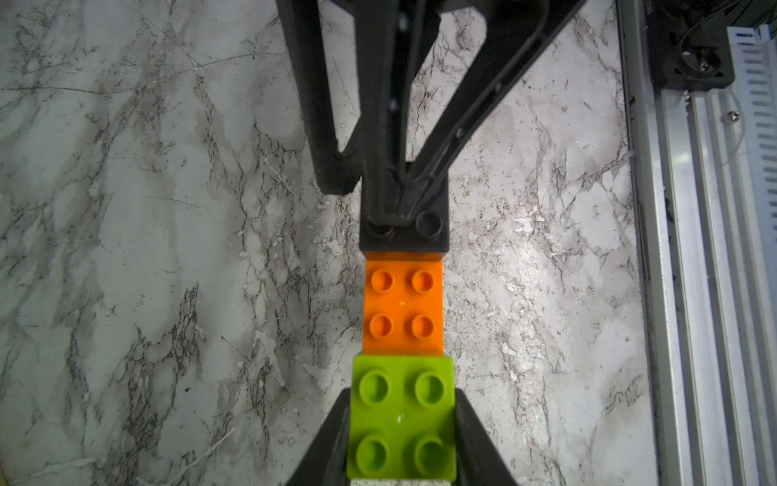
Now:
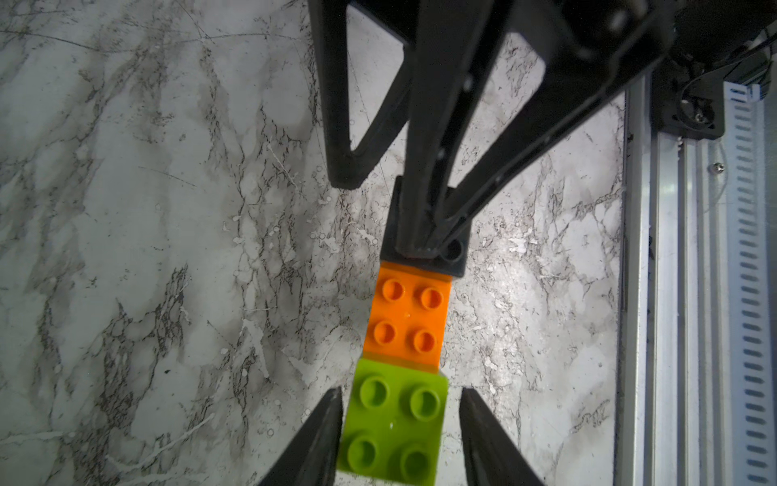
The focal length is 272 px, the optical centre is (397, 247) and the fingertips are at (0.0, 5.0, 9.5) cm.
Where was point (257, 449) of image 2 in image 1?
[280, 459]
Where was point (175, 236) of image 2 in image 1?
[185, 257]
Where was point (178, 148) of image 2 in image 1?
[180, 173]
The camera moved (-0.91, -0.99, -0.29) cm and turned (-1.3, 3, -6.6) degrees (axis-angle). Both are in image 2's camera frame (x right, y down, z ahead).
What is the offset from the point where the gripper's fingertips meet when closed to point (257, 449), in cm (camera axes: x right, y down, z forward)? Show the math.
Match in image 1: (280, 459)
Lens distortion: small, but non-square pixels can throw off triangulation
Depth by eye ≈ 20.0 cm
Right of the camera ≈ -10.3 cm
Down from the camera ≈ 14.0 cm
From the fingertips = (right, down, depth) − fingertips = (-10.3, 14.0, 20.0) − (0.0, 5.0, 9.5) = (-10.3, 9.0, 10.5) cm
Between the fingers? no
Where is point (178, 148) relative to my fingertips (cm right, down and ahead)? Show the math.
Match in image 1: (180, 173)
Lens distortion: small
Corrected for the turn = (180, 173) rotated by (1.3, -3, 6.6) degrees = (165, 136)
Parallax in x = 165 − 178 = -13 px
Pixels from centre = 165 − 397 = -232 px
Depth = (focal length × move right − pixels from centre × move ahead) / parallax = (272 × (-0.91) − (-232) × (-0.29)) / (-13) = (-247.52 − 67.28) / (-13) = -314.8 / (-13) = 24.2 cm
Right of the camera ≈ -19.6 cm
Down from the camera ≈ -8.3 cm
From the fingertips = (right, down, depth) − fingertips = (-19.6, -8.3, 24.2) − (0.0, 5.0, 9.5) = (-19.6, -13.3, 14.7) cm
Between the fingers? no
